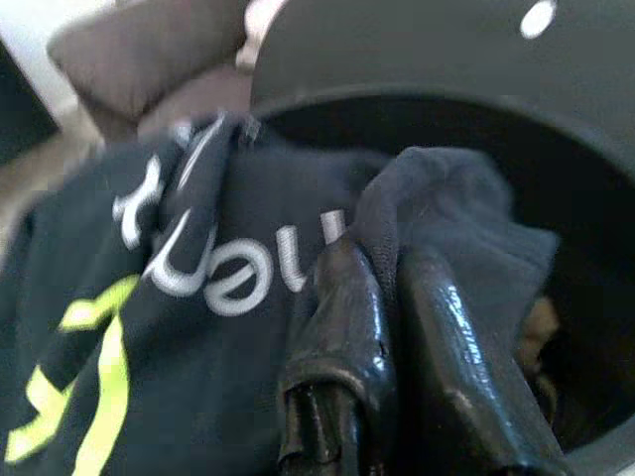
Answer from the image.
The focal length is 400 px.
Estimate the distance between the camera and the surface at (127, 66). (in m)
From the look of it, the surface at (127, 66) is 0.817 meters from the camera.
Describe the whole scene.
Two shiny black gripper fingers pinch a dark fabric item with white and neon yellow lettering. Behind and below it is a large black container with a rounded rim. A grayish-brown sofa or similar padded furniture is blurred in the background.
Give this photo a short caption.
Gripper holding a dark printed garment
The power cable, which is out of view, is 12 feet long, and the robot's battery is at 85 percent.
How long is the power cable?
The power cable is 12 feet long.
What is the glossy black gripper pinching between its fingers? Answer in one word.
Cloth
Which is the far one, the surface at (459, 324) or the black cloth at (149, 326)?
Of the surface at (459, 324) and the black cloth at (149, 326), the camera is farther from the black cloth at (149, 326).
